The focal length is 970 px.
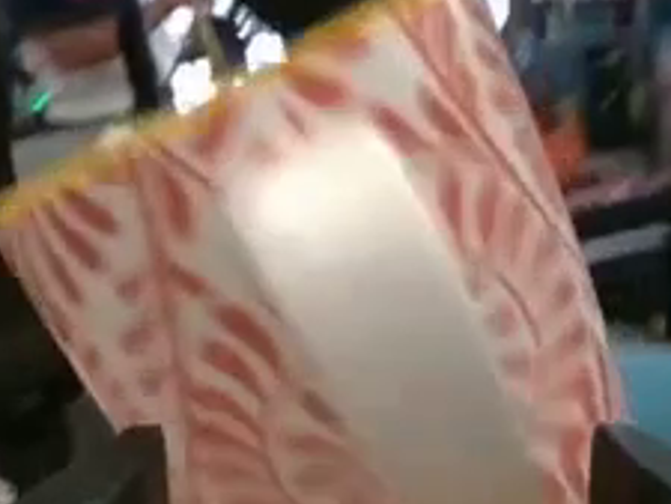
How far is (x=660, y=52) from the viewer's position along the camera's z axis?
4539mm

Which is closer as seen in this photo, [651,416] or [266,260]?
[266,260]

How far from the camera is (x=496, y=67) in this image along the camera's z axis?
0.454ft

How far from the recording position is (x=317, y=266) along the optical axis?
0.394 ft

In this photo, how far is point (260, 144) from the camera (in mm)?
122

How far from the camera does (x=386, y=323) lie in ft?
0.399

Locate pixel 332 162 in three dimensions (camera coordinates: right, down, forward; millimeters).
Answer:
(-1, -11, 124)

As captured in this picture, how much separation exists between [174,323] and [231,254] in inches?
0.54

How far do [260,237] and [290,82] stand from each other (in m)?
0.020

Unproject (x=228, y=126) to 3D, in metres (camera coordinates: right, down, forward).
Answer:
(-0.014, -0.016, 0.121)

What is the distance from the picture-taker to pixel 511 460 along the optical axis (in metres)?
0.129

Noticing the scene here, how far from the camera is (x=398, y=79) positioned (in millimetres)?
129

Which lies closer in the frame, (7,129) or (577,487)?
(577,487)

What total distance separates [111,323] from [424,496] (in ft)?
0.159

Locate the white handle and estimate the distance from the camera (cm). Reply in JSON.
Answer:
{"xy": [377, 398], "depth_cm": 12.3}

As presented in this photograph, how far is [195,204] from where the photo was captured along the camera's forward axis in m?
0.122

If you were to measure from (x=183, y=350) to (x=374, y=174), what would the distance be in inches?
1.37

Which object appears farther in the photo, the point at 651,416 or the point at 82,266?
the point at 651,416
